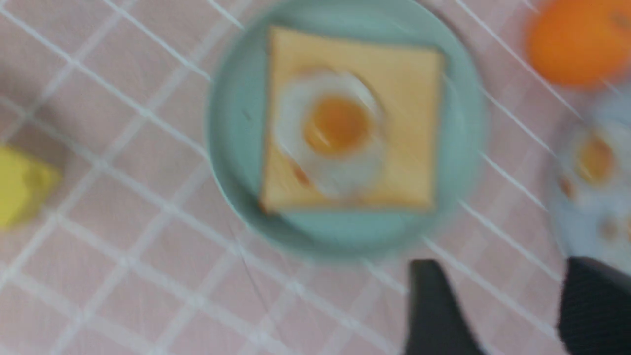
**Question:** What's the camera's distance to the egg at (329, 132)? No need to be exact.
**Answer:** 11 inches

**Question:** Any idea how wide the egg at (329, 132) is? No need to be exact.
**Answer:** 3 inches

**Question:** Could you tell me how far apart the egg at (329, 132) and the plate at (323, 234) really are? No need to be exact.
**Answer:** 3 inches

